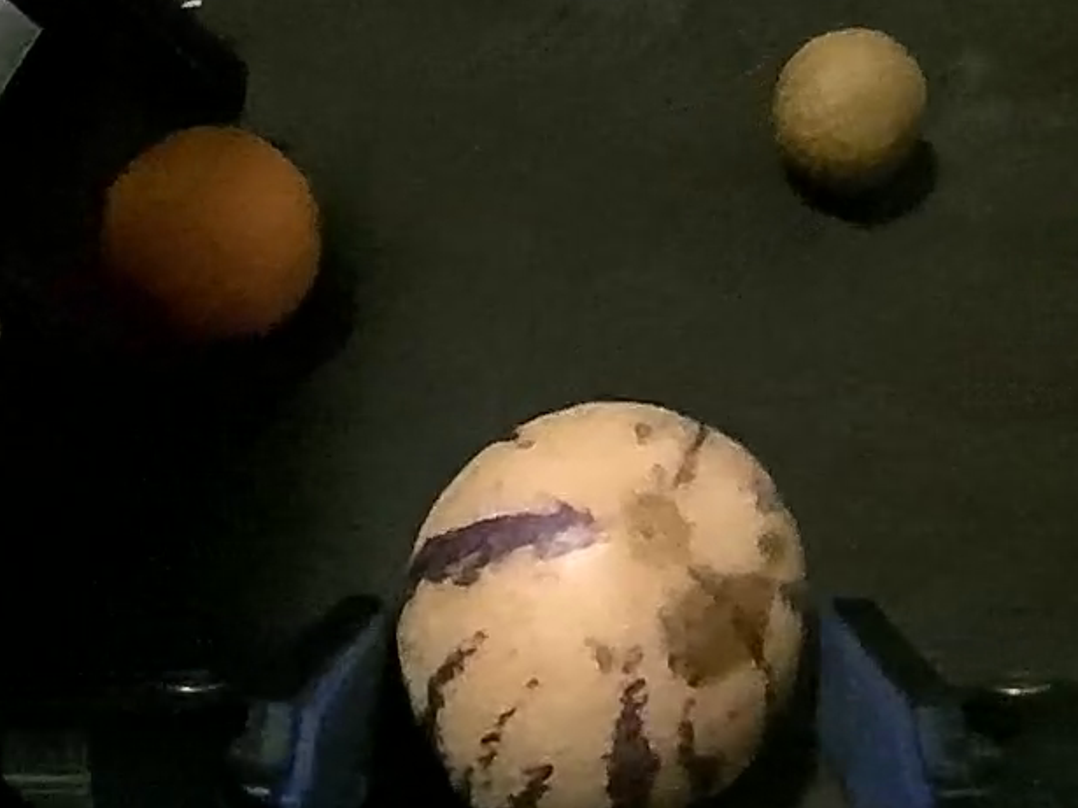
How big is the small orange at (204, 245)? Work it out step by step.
True size ≈ 3.0 cm
Endpoints: (152, 307), (282, 155)
Apparent size = √((282 − 152)² + (307 − 155)²) = 200 px
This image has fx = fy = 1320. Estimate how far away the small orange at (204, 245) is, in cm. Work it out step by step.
Depth = focal length × true size ÷ apparent size = 1320 × 3.0 ÷ 200 = 19.8 cm
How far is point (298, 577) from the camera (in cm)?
18.2
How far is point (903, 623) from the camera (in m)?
0.190
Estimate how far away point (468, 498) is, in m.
0.149
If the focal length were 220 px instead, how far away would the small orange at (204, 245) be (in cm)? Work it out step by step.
Depth = focal length × true size ÷ apparent size = 220 × 3.0 ÷ 200 = 3.3 cm
